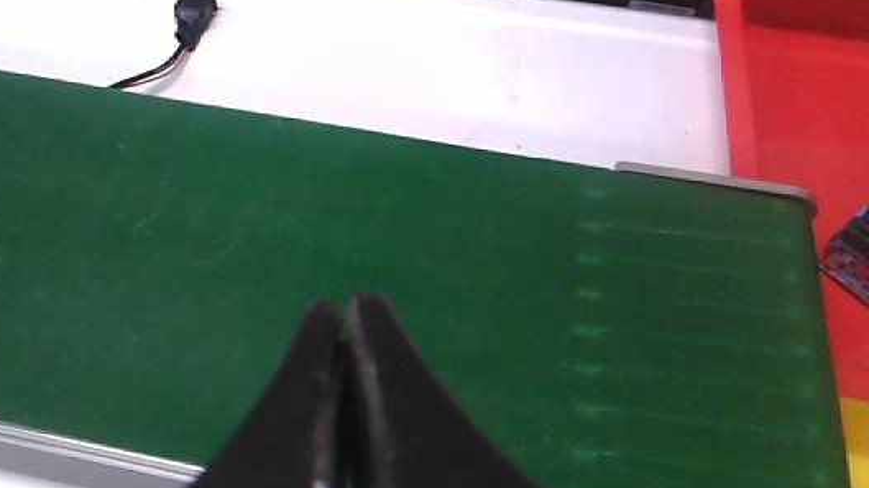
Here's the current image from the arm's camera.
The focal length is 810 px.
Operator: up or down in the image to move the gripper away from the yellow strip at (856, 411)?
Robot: Up.
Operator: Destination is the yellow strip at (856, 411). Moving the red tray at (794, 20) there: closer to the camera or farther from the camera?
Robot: Closer.
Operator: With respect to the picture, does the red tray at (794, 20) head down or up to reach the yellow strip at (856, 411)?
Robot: Down.
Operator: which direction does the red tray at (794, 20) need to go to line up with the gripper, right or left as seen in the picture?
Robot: Left.
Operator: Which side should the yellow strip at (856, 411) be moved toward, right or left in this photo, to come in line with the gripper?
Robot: Left.
